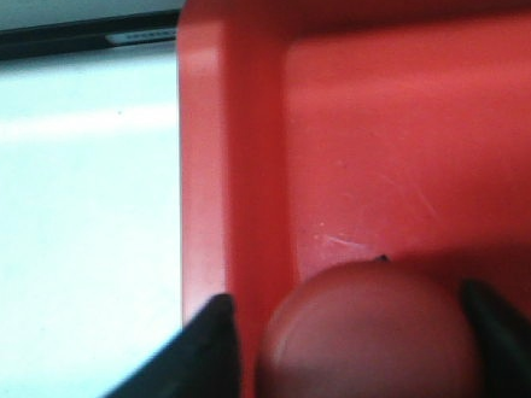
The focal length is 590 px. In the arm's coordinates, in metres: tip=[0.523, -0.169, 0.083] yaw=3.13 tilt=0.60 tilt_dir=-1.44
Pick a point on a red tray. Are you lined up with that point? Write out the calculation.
Red tray: at (508, 116)
Spot straight below the gripper: (358, 334)
Gap right in the image ≈ 0.042 m
Gap up in the image ≈ 0.062 m
Image right, in the arm's axes = (cos(yaw), sin(yaw)) = (cos(3.13), sin(3.13)) = (-1.000, 0.012)
Image up, in the arm's axes = (-sin(yaw), cos(yaw)) = (-0.012, -1.000)
Move = gap right · image right + gap up · image up = 0.042 · (-1.000, 0.012) + 0.062 · (-0.012, -1.000) = (-0.043, -0.061) m
New position = tip + move = (0.523, -0.169) + (-0.043, -0.061) = (0.480, -0.230) m
Length of the move = √((-0.043)² + (-0.061)²) = 0.075 m
Lined up (within 0.02 m)? 0.075 ≥ 0.02, so no
